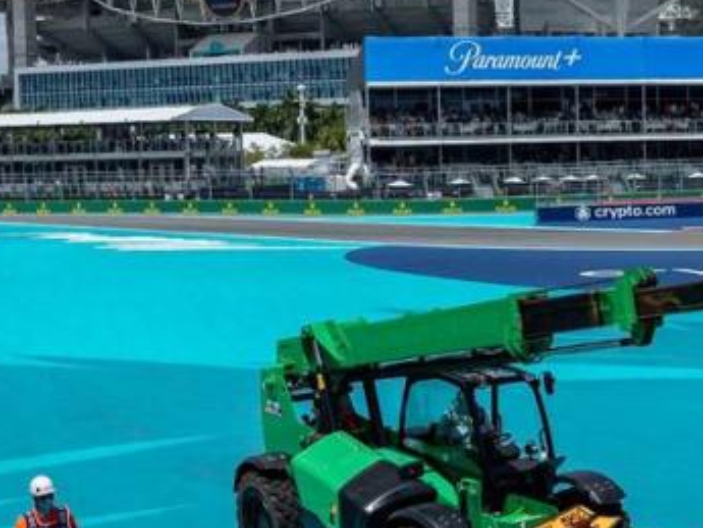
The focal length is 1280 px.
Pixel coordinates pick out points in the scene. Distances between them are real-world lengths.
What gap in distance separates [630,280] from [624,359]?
13716mm

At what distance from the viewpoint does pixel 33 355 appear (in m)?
24.7

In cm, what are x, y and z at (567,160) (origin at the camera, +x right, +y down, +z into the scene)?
(1284, -624, 7594)

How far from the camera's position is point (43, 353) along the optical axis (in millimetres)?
24895

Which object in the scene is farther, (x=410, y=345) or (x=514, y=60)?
(x=514, y=60)

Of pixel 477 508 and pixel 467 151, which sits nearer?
pixel 477 508

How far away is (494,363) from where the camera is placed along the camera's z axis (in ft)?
31.3

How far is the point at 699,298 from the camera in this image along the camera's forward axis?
8.02 meters

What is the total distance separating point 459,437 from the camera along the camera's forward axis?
392 inches

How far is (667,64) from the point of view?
72.6 meters

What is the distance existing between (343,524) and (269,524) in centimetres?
151

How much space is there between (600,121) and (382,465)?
219 feet

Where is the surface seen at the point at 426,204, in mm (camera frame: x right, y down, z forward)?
(3896, -3028, 66203)

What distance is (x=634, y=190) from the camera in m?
58.8

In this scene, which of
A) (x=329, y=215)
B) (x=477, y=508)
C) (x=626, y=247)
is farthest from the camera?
(x=329, y=215)

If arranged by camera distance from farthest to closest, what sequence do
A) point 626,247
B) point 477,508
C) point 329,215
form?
point 329,215 > point 626,247 > point 477,508

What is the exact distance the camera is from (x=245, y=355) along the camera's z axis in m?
23.7

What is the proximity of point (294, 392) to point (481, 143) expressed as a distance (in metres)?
63.6

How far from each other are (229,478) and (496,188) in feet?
172

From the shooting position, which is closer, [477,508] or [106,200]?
[477,508]

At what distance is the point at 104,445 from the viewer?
17001 millimetres

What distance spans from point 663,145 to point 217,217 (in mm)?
27185

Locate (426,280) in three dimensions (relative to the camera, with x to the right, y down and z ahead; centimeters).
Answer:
(204, 43, 3465)
